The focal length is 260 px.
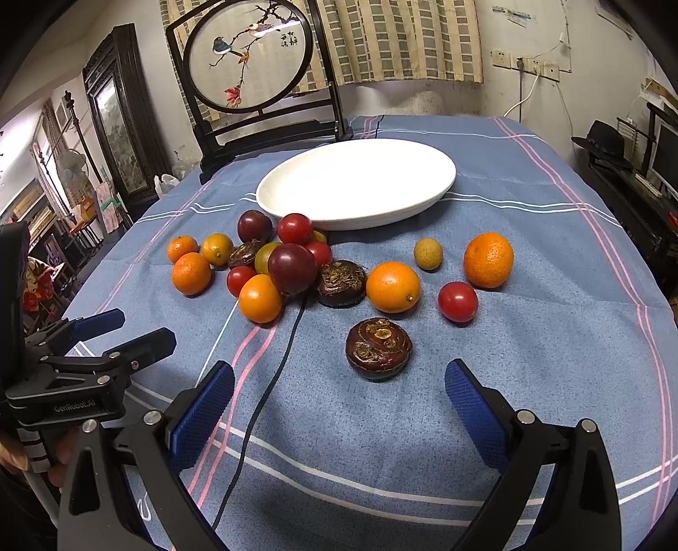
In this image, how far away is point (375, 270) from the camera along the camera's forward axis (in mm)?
185

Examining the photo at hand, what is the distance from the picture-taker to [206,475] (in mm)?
121

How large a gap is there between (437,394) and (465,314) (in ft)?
0.18

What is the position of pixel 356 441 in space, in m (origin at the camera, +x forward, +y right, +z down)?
(0.131, 0.009, 0.087)

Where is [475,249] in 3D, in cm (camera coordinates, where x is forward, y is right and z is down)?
(17.9, 10.2, -2.9)

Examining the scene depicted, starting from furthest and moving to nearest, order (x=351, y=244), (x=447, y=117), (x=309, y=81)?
(x=309, y=81) → (x=447, y=117) → (x=351, y=244)

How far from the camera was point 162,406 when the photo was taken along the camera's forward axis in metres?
0.16

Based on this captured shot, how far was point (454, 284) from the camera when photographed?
6.59 inches

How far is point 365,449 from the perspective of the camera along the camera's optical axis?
127mm

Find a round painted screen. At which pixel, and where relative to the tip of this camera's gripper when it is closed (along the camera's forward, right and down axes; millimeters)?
[254,85], offset (703, -373, -916)

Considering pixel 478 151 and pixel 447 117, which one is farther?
pixel 447 117

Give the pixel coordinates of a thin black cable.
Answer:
[272,382]

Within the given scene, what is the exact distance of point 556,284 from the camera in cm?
16.6

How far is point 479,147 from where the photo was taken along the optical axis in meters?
0.39

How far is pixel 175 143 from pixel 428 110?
152.9cm

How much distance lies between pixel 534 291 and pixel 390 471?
173 millimetres

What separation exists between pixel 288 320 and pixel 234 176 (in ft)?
1.39

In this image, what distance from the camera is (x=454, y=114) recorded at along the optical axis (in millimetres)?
888

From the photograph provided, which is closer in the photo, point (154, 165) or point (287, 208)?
point (287, 208)

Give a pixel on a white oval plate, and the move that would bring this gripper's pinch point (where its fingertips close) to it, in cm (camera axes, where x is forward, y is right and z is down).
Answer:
(357,184), offset (20.4, 2.1, -17.7)
